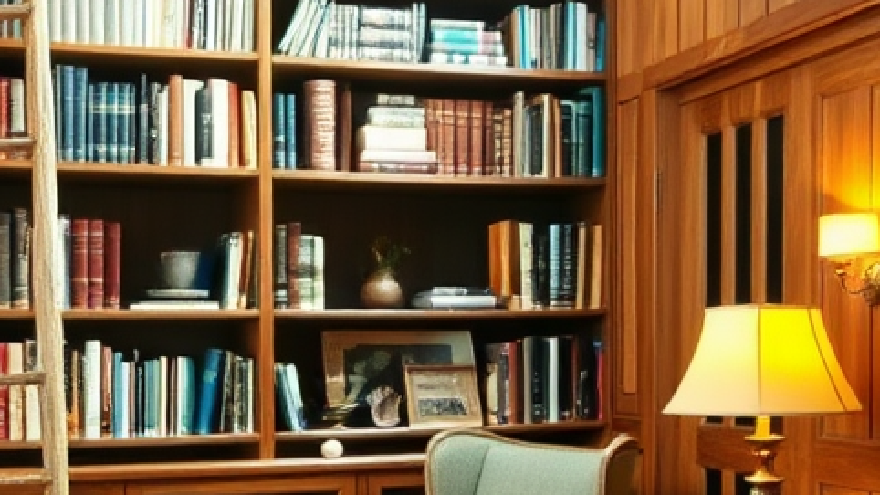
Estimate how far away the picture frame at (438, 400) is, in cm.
408.6
